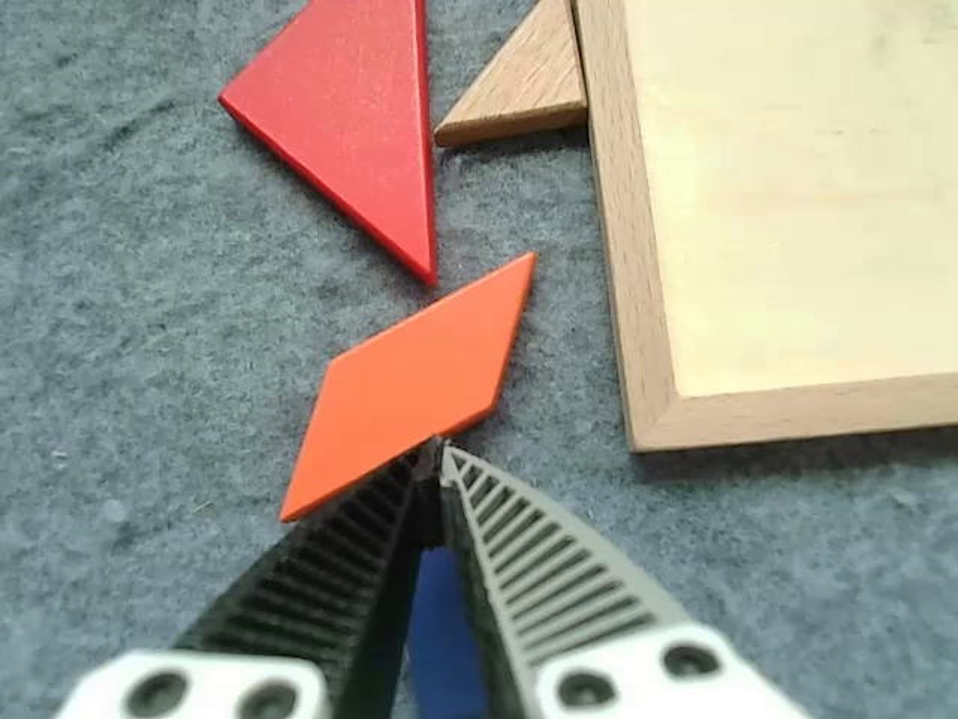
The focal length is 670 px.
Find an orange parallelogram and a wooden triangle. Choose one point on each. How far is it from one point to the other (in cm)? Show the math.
Orange parallelogram: pixel (413, 385), depth ≈ 13.8 cm
Wooden triangle: pixel (526, 92), depth ≈ 14.9 cm
Difference across the image ≈ 6.8 cm
Depth difference = 14.9 − 13.8 = 1.1 cm
Total distance = √(difference across the image² + depth difference²) = √(6.8² + 1.1²) = 6.9 cm
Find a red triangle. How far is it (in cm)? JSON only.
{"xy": [352, 113], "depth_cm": 15.2}
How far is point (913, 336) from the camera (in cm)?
13.6
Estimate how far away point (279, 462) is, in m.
0.146
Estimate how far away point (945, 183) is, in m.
0.143
